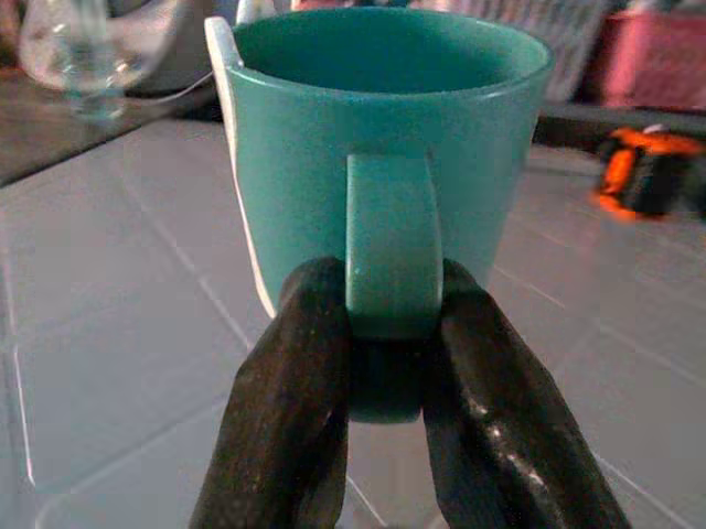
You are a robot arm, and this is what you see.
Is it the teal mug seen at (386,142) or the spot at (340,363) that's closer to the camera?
the spot at (340,363)
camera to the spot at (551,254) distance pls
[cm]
39.9 centimeters
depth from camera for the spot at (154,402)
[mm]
215 millimeters
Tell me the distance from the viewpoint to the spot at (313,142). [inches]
3.4 inches
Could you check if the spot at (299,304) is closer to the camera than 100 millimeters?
yes
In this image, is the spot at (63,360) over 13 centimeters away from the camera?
yes
